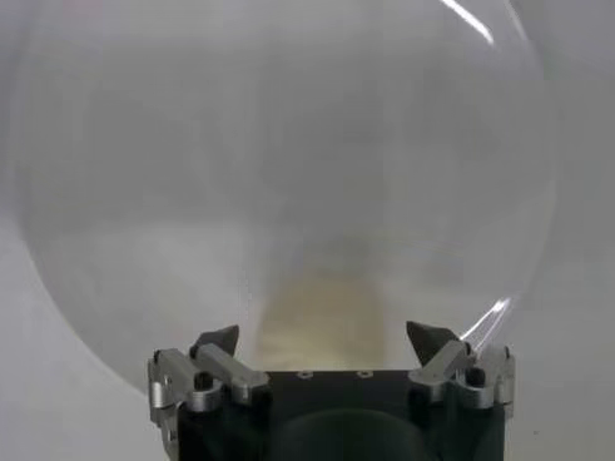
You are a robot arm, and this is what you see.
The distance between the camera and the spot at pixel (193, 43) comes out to 241 mm.
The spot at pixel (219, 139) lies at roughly 250 mm from the camera.
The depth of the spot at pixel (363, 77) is 253 mm.
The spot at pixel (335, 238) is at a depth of 263 mm.
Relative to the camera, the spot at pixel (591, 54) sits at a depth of 274 mm.
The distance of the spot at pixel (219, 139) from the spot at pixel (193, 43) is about 57 mm.
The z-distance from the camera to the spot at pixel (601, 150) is 281 mm.
